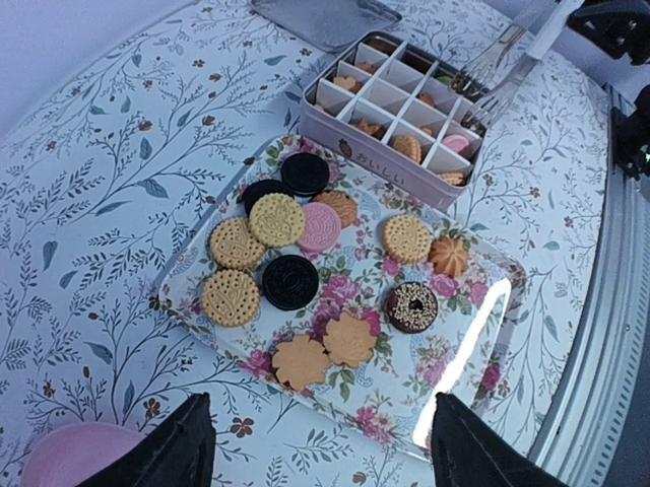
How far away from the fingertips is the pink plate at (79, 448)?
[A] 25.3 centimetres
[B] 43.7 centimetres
A
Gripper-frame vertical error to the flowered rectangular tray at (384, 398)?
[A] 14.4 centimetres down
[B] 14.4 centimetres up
A
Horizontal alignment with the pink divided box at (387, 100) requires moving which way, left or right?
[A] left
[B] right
B
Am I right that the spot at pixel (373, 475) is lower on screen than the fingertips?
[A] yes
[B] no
A
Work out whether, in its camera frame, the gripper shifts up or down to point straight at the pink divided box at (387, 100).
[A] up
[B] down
A
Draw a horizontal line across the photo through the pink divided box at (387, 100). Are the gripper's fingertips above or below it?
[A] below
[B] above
A
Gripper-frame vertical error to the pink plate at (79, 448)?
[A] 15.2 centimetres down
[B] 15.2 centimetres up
A
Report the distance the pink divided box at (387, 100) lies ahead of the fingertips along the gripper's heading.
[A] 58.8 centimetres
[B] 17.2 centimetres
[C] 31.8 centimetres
C
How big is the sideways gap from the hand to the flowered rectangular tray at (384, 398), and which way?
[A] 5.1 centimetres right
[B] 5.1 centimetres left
A
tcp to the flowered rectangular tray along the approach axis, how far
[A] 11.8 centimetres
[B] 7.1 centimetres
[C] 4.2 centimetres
A
